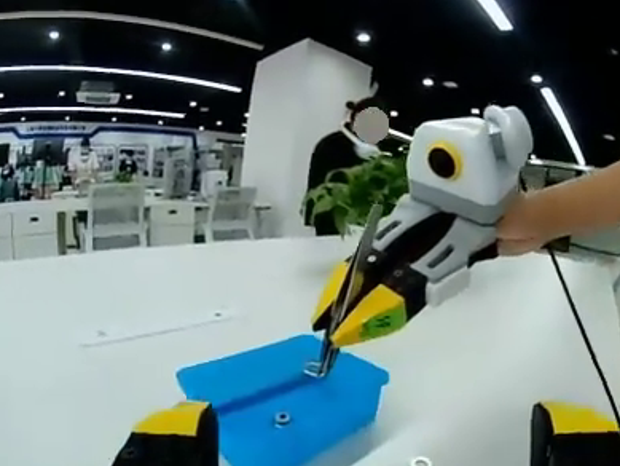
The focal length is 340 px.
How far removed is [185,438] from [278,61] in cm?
408.7

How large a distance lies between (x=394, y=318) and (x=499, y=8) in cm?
280.0

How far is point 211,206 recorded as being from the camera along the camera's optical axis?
111.56 inches

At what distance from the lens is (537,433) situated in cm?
7.4

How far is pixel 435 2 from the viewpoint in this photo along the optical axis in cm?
249.7

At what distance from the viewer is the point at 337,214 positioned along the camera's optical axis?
0.820 meters

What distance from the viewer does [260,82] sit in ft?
12.559

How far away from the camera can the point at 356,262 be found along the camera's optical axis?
0.707ft

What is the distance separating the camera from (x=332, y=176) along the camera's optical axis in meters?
0.904

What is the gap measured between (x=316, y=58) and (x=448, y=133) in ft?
11.868

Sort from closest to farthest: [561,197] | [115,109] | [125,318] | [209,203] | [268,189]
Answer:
[561,197], [125,318], [209,203], [268,189], [115,109]

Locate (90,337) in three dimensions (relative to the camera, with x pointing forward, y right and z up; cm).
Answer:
(39.2, -32.5, -13.8)

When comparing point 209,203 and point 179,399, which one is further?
point 209,203

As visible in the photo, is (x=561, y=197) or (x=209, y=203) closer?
(x=561, y=197)

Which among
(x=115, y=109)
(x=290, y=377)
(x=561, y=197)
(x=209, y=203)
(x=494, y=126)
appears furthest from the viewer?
(x=115, y=109)

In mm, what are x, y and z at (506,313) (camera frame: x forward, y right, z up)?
(597, 402, -166)

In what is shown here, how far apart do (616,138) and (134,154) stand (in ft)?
26.928

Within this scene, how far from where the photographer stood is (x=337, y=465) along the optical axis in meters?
0.228

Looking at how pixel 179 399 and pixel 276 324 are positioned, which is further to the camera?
pixel 276 324

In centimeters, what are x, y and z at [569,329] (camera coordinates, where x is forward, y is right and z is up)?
(49.4, 50.2, -18.7)

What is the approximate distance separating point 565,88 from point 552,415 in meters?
4.841

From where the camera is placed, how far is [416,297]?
0.637 feet

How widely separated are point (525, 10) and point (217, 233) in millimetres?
3487
